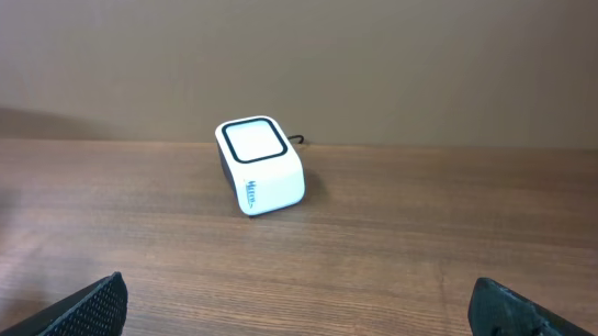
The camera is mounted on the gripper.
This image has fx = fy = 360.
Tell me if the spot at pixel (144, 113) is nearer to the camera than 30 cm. nope
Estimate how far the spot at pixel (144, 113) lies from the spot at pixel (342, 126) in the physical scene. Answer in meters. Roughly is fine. 0.37
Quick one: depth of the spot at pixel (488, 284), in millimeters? 87
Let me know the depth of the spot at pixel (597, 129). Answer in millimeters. 547
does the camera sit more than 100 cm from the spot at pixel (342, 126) nope
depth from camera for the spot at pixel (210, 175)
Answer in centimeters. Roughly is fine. 56
